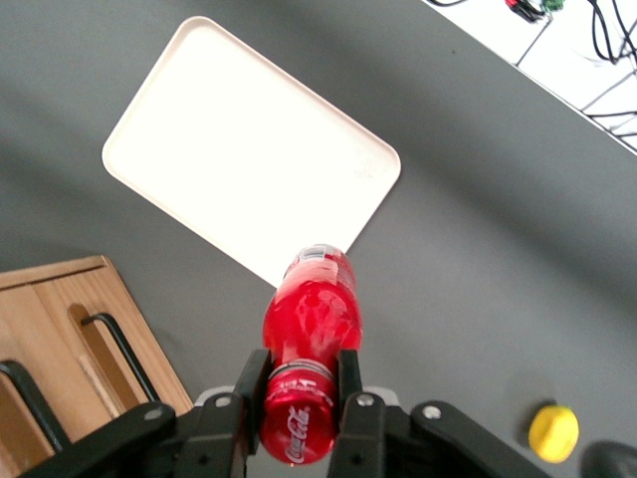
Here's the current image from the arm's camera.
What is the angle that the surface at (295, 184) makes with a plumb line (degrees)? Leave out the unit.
90
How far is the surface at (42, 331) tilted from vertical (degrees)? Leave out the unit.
0
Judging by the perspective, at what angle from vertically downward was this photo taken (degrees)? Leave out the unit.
5
